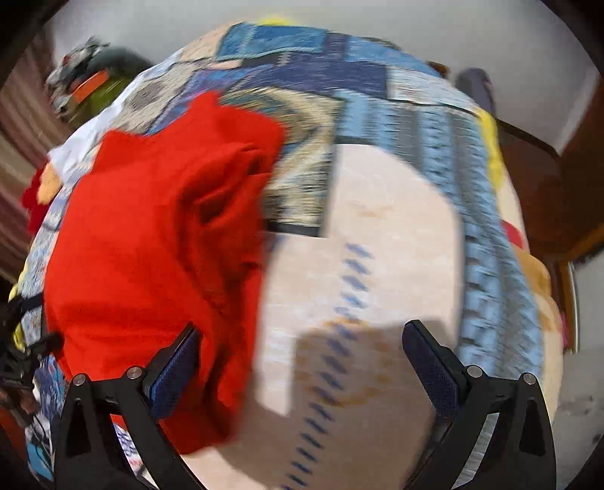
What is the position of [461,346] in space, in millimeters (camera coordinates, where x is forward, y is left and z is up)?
(99, -87, -51)

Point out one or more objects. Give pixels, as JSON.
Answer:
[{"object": "cloth", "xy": [151, 256]}]

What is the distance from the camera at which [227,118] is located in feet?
0.540

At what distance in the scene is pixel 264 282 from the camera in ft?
0.490

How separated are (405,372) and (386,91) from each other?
312 mm

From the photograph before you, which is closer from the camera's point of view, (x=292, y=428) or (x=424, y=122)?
(x=292, y=428)

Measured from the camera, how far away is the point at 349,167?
0.530 ft

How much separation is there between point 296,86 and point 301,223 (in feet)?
0.638

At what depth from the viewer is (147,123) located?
0.323 m

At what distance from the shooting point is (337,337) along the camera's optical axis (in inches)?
4.98

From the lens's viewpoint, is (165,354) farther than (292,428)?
No

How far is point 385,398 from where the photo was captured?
104mm

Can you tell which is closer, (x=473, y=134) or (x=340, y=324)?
(x=340, y=324)

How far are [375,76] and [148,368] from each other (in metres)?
0.392

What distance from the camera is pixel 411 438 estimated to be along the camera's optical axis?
8.8cm

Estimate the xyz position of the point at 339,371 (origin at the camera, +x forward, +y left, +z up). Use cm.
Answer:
(11.8, -1.9, -6.5)

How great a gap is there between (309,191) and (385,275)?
0.265ft

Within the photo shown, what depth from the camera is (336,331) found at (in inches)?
5.03
